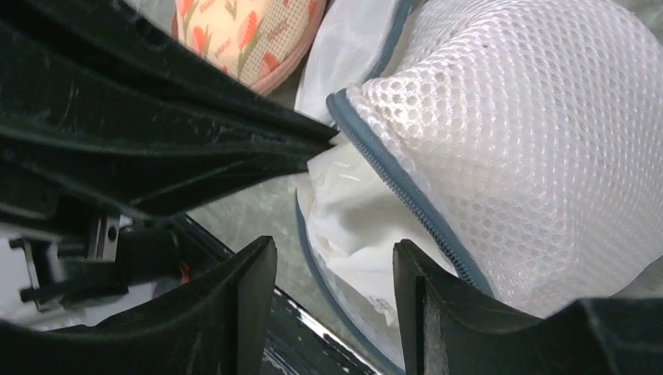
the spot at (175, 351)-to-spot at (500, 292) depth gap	2 inches
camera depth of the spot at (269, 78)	12 inches
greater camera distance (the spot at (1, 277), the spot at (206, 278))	The spot at (1, 277)
